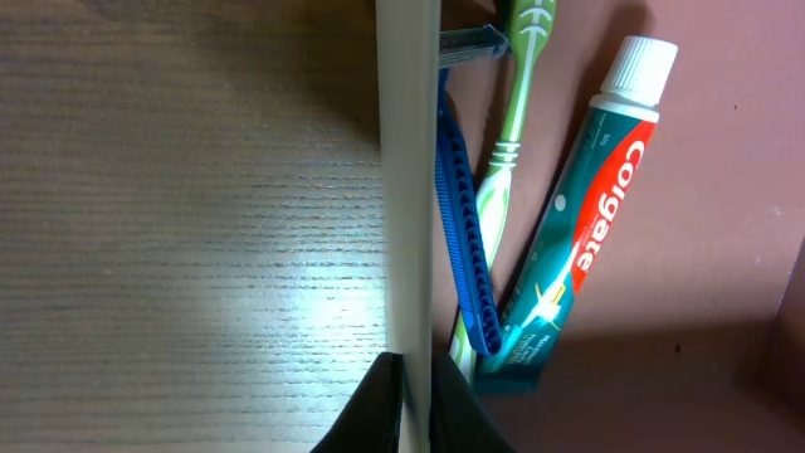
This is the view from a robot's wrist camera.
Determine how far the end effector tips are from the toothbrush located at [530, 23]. approximately 10.9 centimeters
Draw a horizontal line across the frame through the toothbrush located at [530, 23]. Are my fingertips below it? yes
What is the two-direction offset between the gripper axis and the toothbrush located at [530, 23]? right 3.9 centimeters, up 7.3 centimeters
